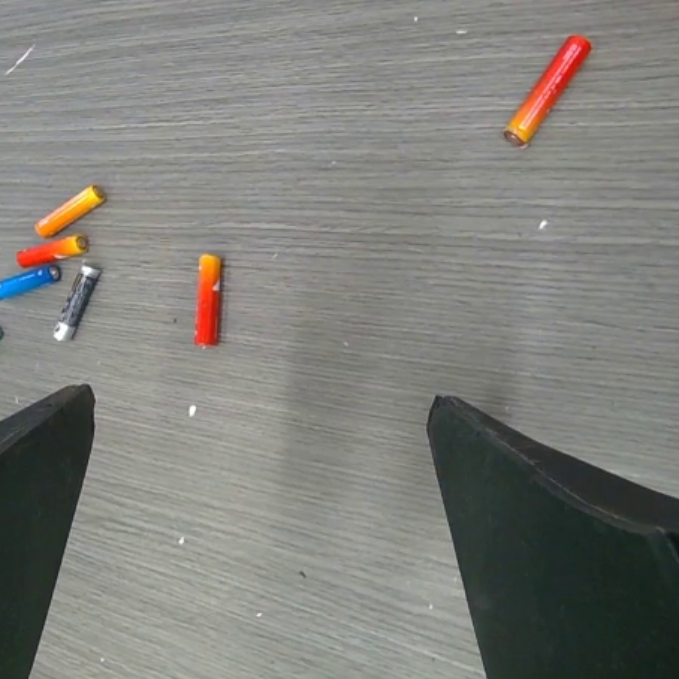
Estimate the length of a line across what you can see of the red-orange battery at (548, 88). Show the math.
Actual size ≈ 4.4 cm
Endpoints: (513, 142), (582, 38)
Apparent size = √((582 − 513)² + (142 − 38)²) = 125 px
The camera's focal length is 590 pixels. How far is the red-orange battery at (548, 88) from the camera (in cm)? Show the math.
Depth = focal length × actual size / apparent size = 590 × 4.4 / 125 = 20.8 cm
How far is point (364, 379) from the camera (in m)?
0.249
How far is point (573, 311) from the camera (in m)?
0.219
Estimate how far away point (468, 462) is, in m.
0.119
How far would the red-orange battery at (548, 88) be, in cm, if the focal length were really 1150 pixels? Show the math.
Depth = focal length × actual size / apparent size = 1150 × 4.4 / 125 = 40.5 cm
